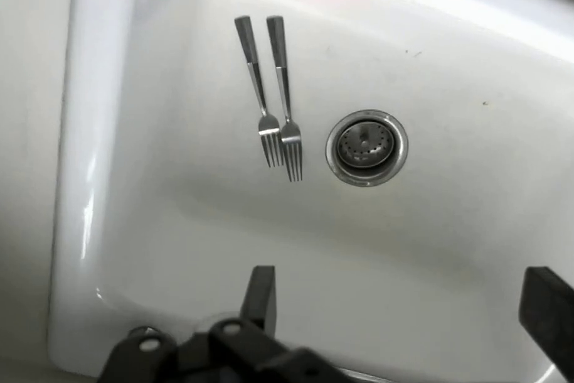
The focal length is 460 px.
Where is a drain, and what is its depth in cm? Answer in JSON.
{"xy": [367, 142], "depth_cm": 63.7}
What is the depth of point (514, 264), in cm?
71.2
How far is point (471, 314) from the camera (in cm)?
71.4
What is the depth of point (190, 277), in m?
0.599
